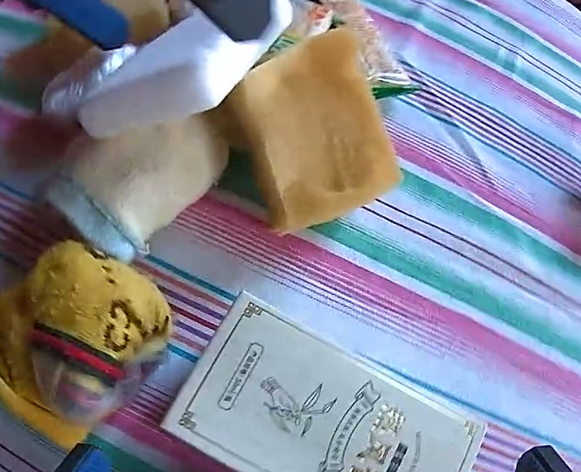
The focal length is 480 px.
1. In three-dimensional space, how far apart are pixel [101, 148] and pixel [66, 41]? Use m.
0.09 m
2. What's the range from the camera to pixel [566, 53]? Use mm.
324 mm
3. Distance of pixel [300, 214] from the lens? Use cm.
20 cm
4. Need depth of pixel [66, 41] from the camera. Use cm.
22 cm
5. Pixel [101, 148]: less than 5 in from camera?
no
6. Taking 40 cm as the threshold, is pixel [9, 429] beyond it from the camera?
no
